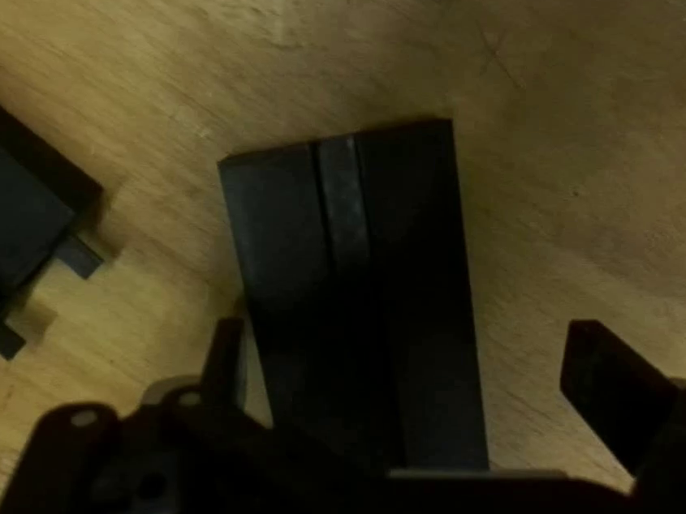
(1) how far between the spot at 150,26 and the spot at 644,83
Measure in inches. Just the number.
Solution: 5.4
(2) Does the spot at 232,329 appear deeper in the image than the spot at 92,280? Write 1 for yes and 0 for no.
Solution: 0
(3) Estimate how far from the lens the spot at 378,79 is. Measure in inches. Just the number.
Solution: 6.6
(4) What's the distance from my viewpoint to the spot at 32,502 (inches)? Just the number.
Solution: 3.2
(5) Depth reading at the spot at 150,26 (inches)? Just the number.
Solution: 6.3
